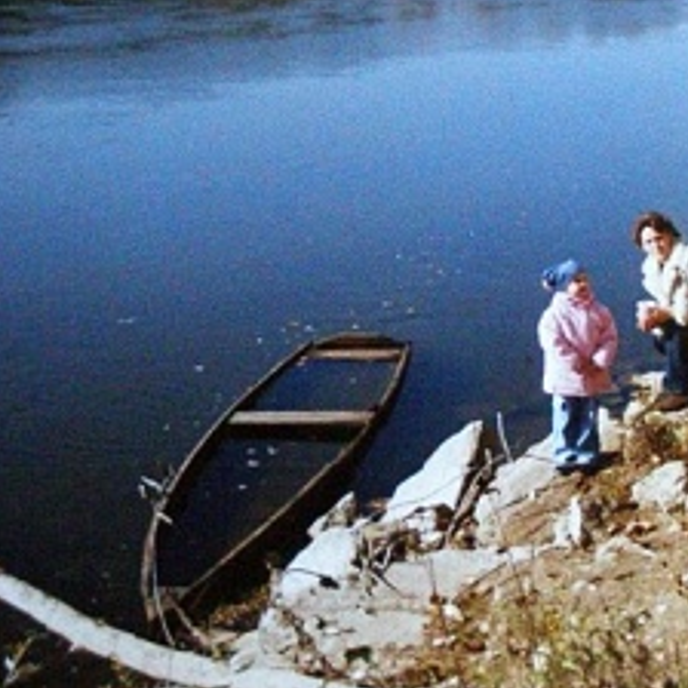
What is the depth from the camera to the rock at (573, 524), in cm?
742.8
